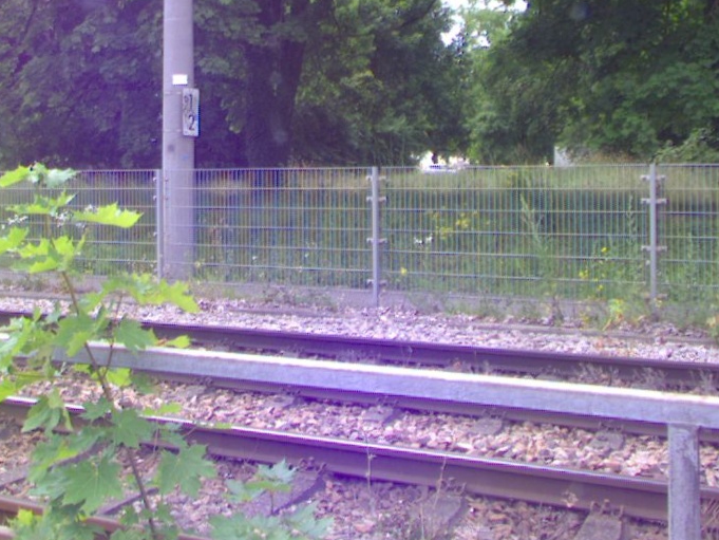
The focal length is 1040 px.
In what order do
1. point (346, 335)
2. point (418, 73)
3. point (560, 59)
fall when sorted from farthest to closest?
point (418, 73)
point (560, 59)
point (346, 335)

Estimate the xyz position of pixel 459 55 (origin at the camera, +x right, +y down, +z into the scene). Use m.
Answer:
(4.73, -10.02, 51.04)

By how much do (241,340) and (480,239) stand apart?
20.0 feet

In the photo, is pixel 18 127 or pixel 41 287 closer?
pixel 41 287

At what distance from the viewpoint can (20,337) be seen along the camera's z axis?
9.26 meters

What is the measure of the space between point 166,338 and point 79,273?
3.33 m

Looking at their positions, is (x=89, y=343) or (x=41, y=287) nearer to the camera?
(x=89, y=343)

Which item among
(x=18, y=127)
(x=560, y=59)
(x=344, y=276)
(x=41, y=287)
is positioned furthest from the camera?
(x=18, y=127)

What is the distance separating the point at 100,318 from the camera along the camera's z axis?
1022 centimetres

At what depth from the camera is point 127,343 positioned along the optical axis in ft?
29.5

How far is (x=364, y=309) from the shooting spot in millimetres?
10625

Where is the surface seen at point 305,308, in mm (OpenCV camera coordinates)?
(-568, 367, 10750)

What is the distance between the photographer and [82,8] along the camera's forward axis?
1666 centimetres

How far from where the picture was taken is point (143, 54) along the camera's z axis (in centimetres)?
1483

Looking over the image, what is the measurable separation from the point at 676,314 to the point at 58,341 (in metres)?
5.52

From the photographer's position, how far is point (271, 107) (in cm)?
2073

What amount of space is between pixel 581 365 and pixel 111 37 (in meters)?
9.42

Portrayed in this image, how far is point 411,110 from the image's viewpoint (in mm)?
47149

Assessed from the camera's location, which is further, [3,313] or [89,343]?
[3,313]

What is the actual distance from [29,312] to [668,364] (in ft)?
18.5

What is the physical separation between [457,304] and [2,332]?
14.6 ft

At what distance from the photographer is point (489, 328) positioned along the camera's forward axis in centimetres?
974

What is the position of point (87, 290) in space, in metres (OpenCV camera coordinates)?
(-3.26, 0.25, 12.17)
